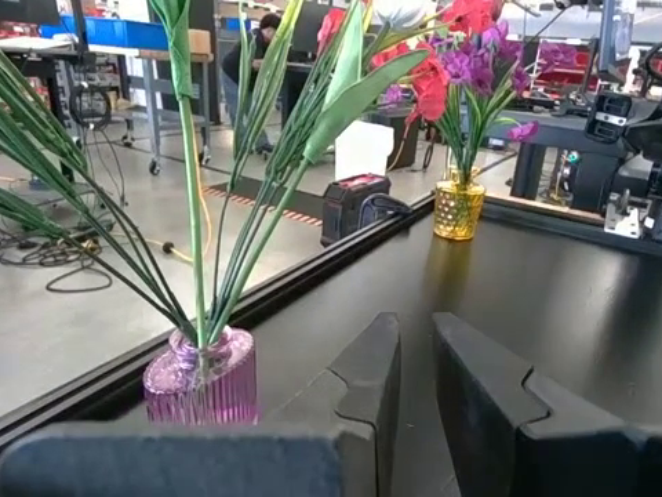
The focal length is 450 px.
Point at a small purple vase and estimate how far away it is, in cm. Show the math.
Pixel: (193, 398)
Endpoints: (143, 378), (255, 374)
Size in pixels = √((255 − 143)² + (378 − 374)²) = 112 px
True size ≈ 5.8 cm
Depth = focal length × true size / size in pixels = 450 × 5.8 / 112 = 23.3 cm
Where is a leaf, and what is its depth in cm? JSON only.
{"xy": [339, 112], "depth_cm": 20.2}
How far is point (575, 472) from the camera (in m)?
0.045
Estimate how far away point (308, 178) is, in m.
3.967
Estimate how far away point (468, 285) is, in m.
0.524
